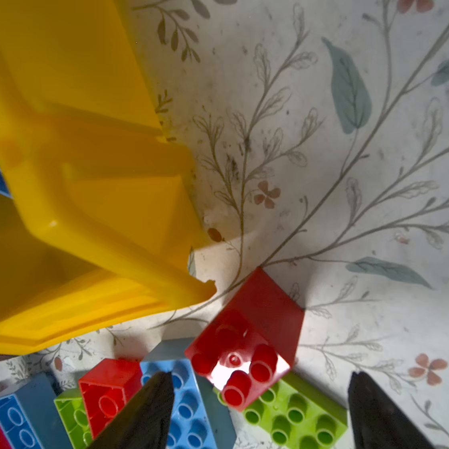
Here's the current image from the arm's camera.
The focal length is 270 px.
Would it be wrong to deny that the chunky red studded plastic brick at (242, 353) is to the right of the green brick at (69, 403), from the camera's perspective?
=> Yes
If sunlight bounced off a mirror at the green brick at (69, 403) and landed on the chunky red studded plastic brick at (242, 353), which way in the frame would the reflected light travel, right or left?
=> Right
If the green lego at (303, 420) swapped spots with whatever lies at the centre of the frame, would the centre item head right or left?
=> Right
